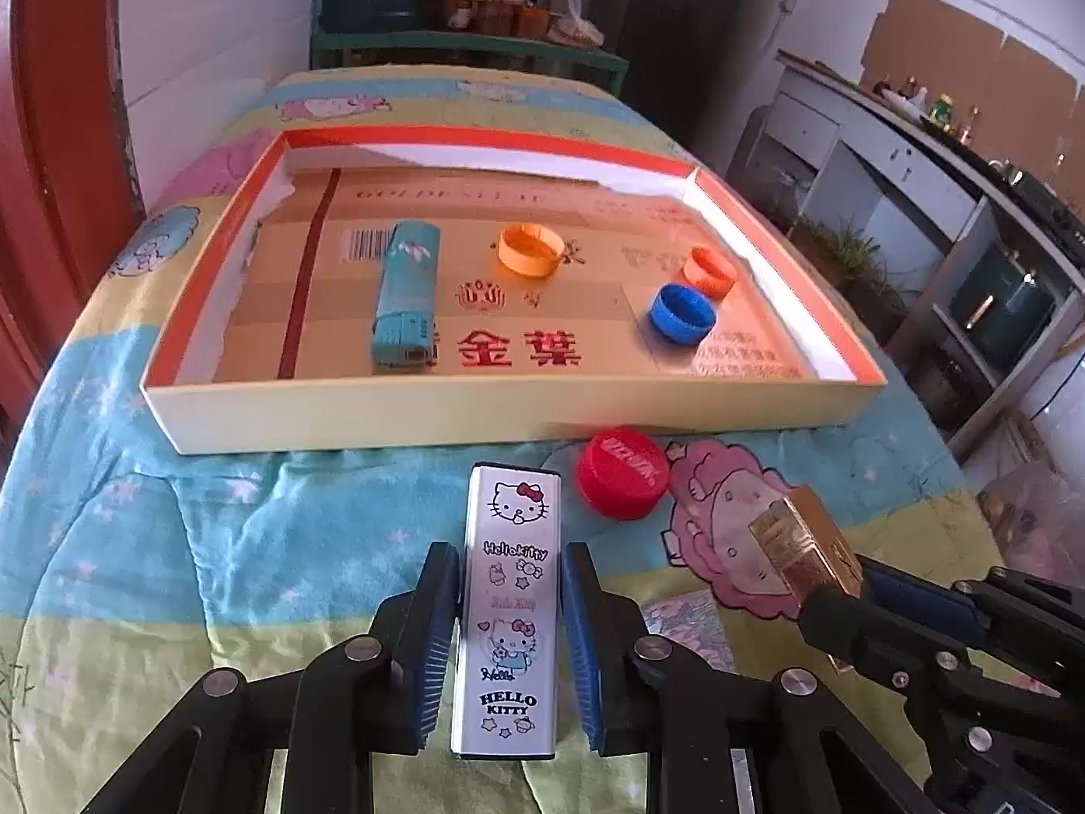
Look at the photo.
How far should the jaws open to grab the red cap at pixel (x=622, y=465)?
a. 3 centimetres
b. 6 centimetres
a. 3 centimetres
please estimate depth for the blue cap at pixel (x=683, y=314)
a. 41 centimetres
b. 22 centimetres
c. 151 centimetres
d. 79 centimetres
b. 22 centimetres
Range to the Hello Kitty case?
a. 11 centimetres
b. 5 centimetres
c. 24 centimetres
a. 11 centimetres
